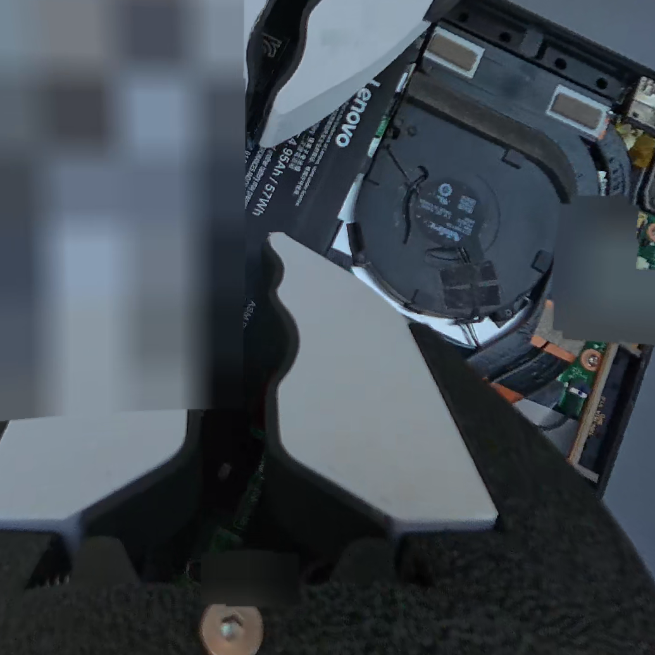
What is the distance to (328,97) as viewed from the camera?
5.06 inches

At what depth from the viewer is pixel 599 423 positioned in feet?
0.586

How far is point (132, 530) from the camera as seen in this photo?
68 mm

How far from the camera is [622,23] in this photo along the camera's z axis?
199 millimetres

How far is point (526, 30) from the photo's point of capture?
176 mm

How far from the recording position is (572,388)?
6.79 inches

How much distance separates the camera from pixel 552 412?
0.169 metres

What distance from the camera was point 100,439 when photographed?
0.227ft
